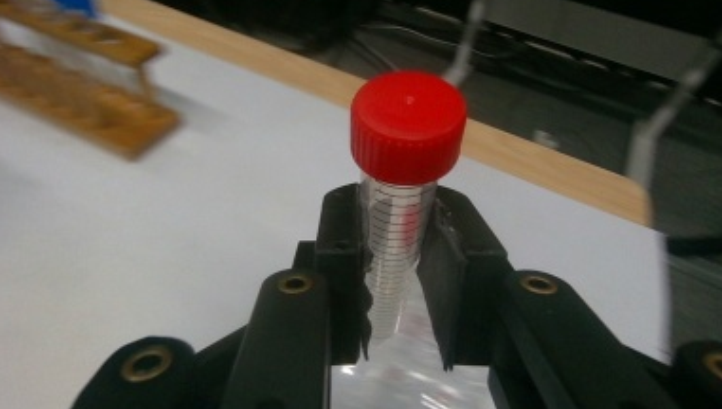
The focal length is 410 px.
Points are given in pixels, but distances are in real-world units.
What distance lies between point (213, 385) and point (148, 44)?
1.162ft

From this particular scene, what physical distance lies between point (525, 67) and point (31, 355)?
1.964m

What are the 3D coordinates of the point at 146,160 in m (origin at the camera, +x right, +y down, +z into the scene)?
(-0.194, -0.040, 0.366)

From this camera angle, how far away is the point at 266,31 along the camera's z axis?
5.389ft

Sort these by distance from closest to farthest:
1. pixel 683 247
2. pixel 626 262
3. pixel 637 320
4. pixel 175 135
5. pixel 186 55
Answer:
pixel 637 320 < pixel 626 262 < pixel 175 135 < pixel 186 55 < pixel 683 247

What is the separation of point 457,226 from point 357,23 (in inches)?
75.18

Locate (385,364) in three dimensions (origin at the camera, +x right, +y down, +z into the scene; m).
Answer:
(0.015, 0.101, 0.262)

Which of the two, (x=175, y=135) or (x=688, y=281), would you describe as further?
(x=688, y=281)

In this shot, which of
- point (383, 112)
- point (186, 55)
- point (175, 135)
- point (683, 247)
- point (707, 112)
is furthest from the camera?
point (707, 112)

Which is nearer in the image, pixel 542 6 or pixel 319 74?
pixel 319 74

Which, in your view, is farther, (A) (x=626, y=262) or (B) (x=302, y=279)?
(A) (x=626, y=262)

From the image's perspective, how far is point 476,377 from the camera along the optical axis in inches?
10.49

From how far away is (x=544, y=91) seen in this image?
5.669 ft

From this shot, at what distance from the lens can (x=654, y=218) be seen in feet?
4.188

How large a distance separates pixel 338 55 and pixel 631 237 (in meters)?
1.565

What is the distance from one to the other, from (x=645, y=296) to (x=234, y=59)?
20.19 inches

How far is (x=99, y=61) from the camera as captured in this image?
0.404m

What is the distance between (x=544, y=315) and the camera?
64 millimetres

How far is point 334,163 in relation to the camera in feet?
1.285

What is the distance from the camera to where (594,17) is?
1.424 metres

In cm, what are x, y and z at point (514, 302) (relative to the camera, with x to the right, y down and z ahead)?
(2.5, 1.6, 6.8)

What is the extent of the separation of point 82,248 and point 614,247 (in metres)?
0.432

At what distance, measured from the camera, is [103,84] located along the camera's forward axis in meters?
0.407
